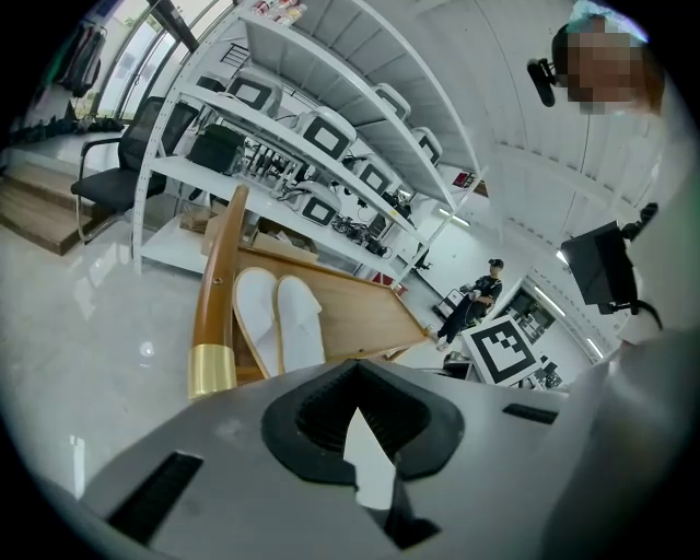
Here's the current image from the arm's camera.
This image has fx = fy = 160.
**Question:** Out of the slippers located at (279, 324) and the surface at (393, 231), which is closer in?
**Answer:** The slippers located at (279, 324)

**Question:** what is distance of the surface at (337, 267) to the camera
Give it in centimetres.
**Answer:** 195.5cm

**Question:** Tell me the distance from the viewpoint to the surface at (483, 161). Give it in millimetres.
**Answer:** 1664mm

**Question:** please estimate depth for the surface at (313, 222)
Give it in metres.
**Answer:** 1.102m

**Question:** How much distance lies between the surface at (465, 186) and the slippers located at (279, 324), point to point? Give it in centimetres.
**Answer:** 539.8cm

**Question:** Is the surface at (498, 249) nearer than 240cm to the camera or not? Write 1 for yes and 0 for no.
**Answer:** 0

